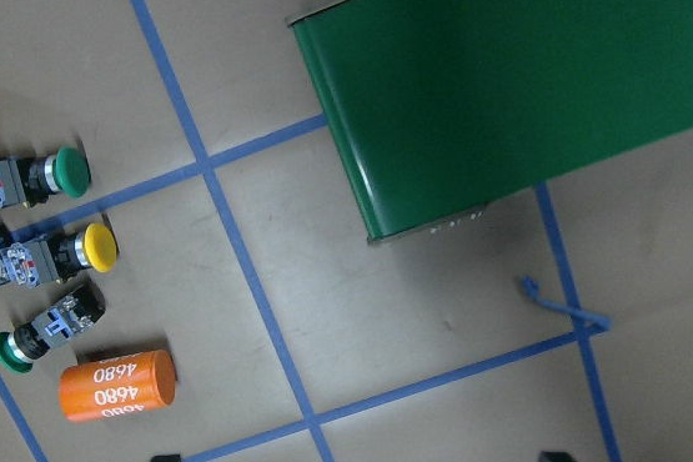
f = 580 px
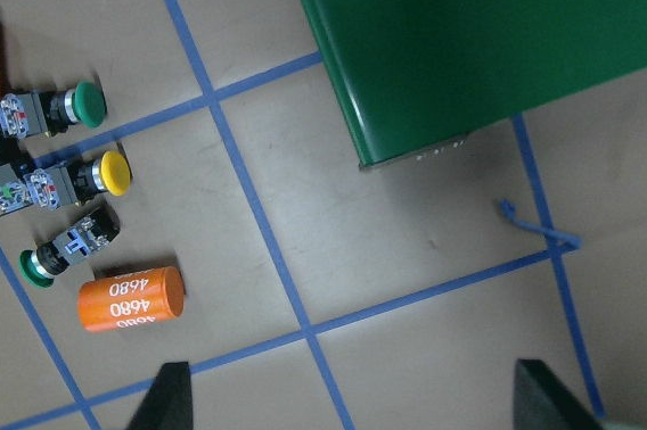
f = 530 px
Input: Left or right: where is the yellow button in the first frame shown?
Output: left
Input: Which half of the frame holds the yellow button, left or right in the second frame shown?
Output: left
